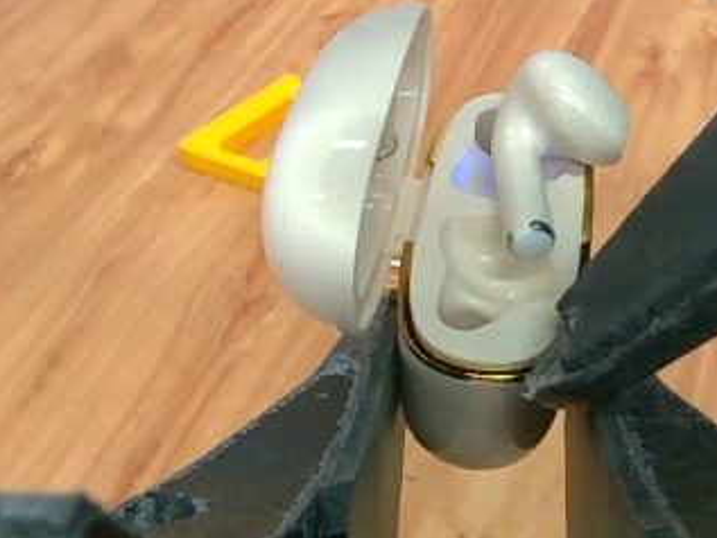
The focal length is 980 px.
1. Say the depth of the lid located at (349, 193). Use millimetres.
about 107 millimetres
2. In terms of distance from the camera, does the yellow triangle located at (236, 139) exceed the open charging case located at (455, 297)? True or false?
true
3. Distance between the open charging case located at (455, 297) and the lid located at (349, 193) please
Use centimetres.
about 1.9 centimetres
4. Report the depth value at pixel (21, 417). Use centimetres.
about 52.0 centimetres
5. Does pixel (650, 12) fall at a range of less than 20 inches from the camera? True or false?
false
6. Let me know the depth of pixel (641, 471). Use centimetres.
about 8.4 centimetres
